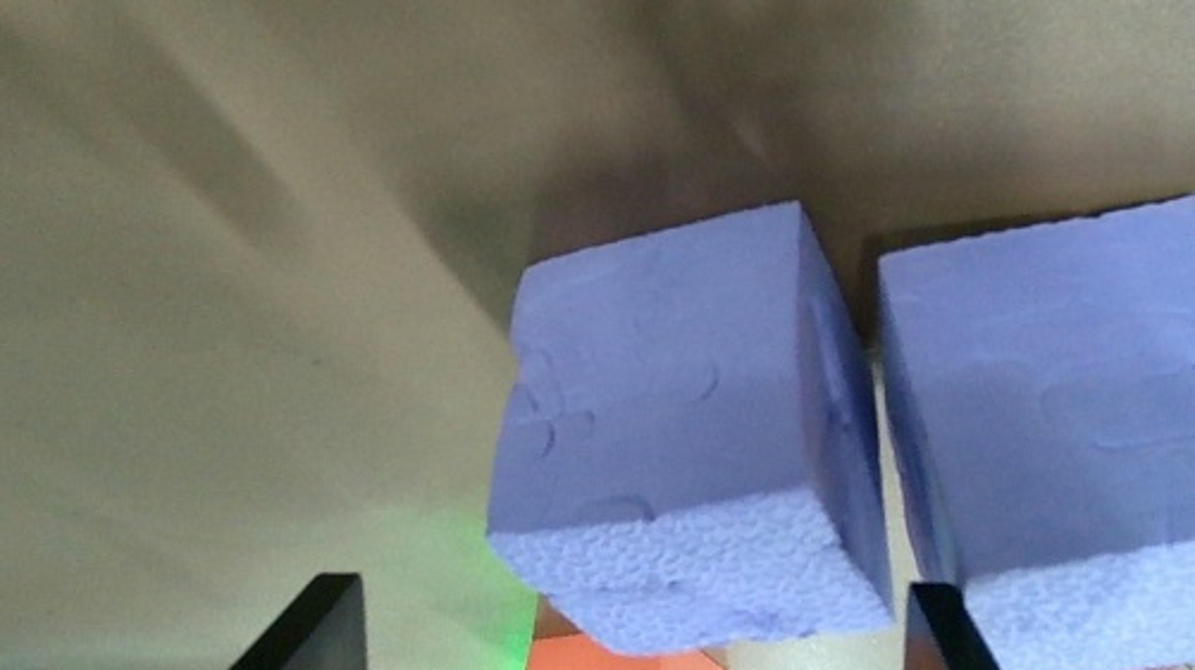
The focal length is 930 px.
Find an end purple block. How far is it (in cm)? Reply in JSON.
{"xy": [688, 423], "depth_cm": 14.8}
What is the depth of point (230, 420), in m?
0.236
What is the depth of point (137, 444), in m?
0.246
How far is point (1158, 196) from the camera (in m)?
0.166
